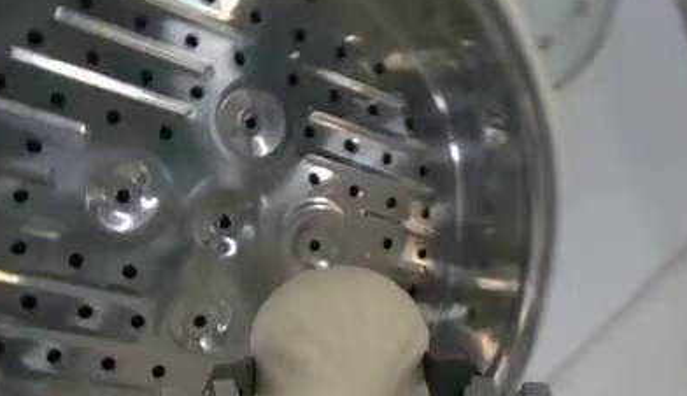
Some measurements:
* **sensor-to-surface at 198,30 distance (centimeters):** 28
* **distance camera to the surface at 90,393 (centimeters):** 27
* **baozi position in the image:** 335,344
